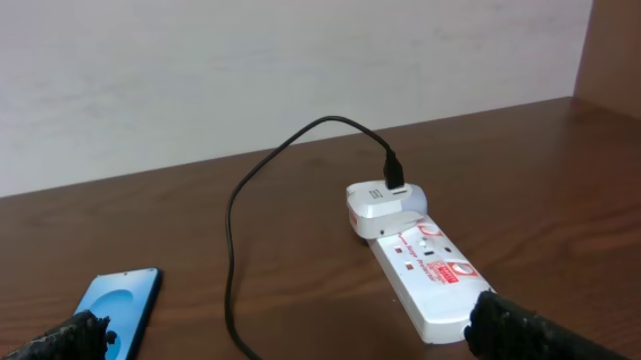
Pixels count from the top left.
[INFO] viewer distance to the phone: 339 millimeters
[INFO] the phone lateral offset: left by 143 millimeters
